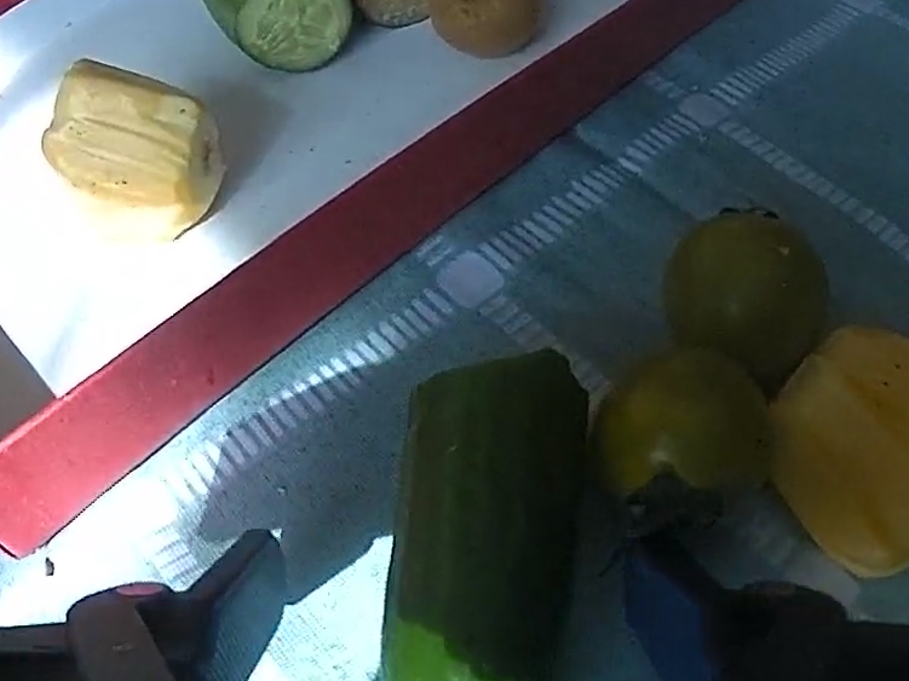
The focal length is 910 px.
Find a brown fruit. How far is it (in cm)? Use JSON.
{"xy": [485, 11], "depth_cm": 23.8}
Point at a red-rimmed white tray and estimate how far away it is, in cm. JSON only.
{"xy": [35, 350], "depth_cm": 20.6}
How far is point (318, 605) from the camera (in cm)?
16.6
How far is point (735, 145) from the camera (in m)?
0.23
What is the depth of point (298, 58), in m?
0.25
